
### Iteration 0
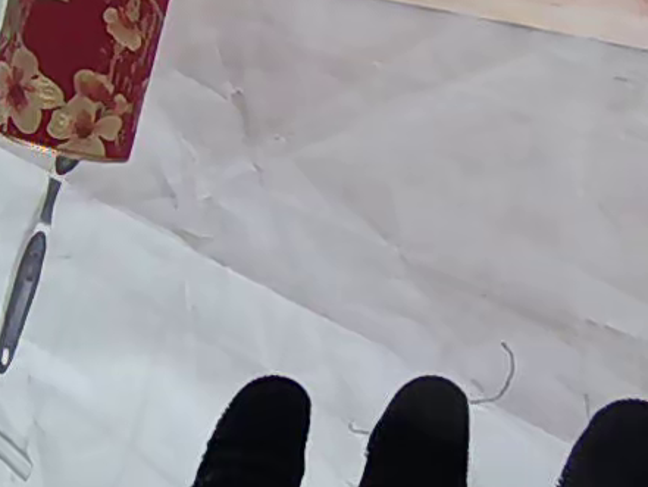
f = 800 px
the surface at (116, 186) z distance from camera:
0.700 m
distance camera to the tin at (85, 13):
0.492 m
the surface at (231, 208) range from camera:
0.636 m

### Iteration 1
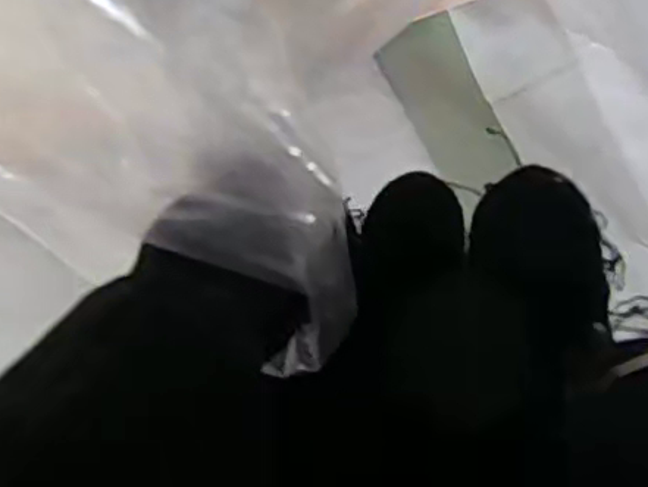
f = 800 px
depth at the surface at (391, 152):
0.447 m
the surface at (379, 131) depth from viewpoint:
0.449 m
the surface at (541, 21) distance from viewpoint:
0.482 m
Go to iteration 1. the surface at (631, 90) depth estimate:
0.487 m
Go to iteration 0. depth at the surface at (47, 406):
0.719 m
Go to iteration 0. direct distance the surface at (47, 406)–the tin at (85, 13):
0.378 m
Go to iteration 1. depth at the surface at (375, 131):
0.448 m
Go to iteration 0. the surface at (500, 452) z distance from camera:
0.508 m
